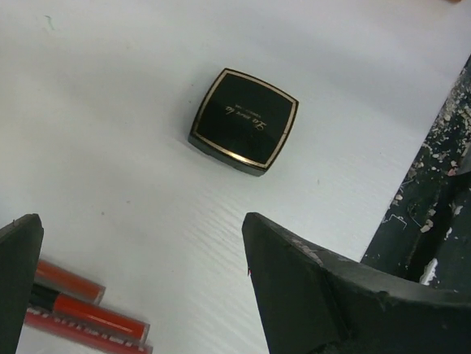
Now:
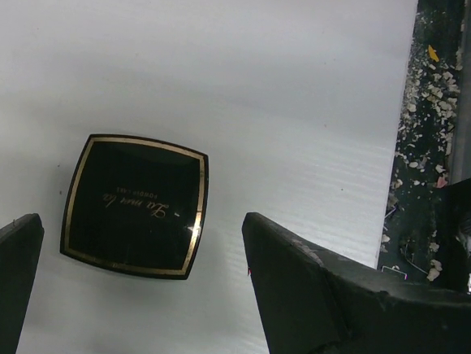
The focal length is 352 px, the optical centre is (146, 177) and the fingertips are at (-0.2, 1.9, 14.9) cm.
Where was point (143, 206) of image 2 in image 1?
[250, 120]
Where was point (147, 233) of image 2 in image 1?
[248, 136]
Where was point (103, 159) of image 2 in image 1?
[230, 85]
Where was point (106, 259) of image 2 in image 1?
[218, 144]
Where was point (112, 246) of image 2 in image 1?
[224, 138]
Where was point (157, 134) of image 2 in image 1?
[269, 80]
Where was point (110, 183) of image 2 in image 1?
[231, 100]
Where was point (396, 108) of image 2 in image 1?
[434, 113]
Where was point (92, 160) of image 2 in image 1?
[223, 83]
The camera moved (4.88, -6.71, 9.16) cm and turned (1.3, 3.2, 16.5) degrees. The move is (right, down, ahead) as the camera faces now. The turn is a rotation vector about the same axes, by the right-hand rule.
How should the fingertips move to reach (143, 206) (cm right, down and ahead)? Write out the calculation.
In image 1: (250, 120)
Lens distortion: small
Without the rotation = (250, 120) rotated by (-1.3, -3.2, -16.5) degrees = (210, 105)
Parallax in y = 105 - 206 = -101 px
Pixels from centre = 105 - 177 = -72 px
Depth = (focal length × move down - pixels from centre × move ahead) / parallax = (352 × (-6.71) - (-72) × 9.16) / (-101) = (-2361.92 - (-659.52)) / (-101) = -1702.4 / (-101) = 16.9 cm
Right of the camera = (x - centre x) × depth / focal length = (143 - 146) × 16.9 / 352 = -0.1 cm
Down from the camera = (y - centre y) × depth / focal length = (206 - 177) × 16.9 / 352 = 1.4 cm
From the fingertips = (right, down, depth) - fingertips = (-0.1, 1.4, 16.9) - (-0.2, 1.9, 14.9) = (0.1, -0.5, 2.0) cm
Between the fingers? no
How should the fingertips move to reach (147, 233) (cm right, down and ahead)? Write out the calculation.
In image 1: (248, 136)
Lens distortion: small
Without the rotation = (248, 136) rotated by (-1.3, -3.2, -16.5) degrees = (213, 120)
Parallax in y = 120 - 233 = -113 px
Pixels from centre = 120 - 177 = -57 px
Depth = (focal length × move down - pixels from centre × move ahead) / parallax = (352 × (-6.71) - (-57) × 9.16) / (-113) = (-2361.92 - (-522.12)) / (-113) = -1839.8 / (-113) = 16.3 cm
Right of the camera = (x - centre x) × depth / focal length = (147 - 146) × 16.3 / 352 = 0.0 cm
Down from the camera = (y - centre y) × depth / focal length = (233 - 177) × 16.3 / 352 = 2.6 cm
From the fingertips = (right, down, depth) - fingertips = (0.0, 2.6, 16.3) - (-0.2, 1.9, 14.9) = (0.2, 0.7, 1.4) cm
Between the fingers? maybe
